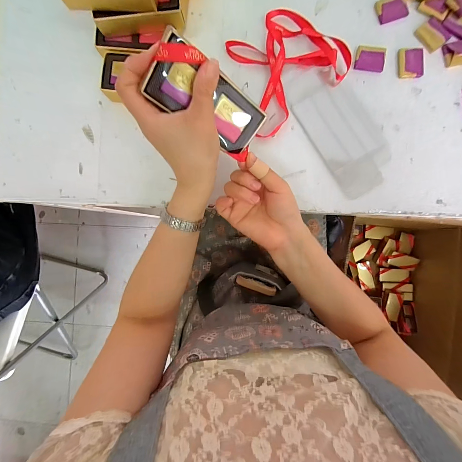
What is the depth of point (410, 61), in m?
0.341
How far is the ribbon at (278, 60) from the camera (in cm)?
34.9
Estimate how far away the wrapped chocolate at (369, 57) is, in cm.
34.6
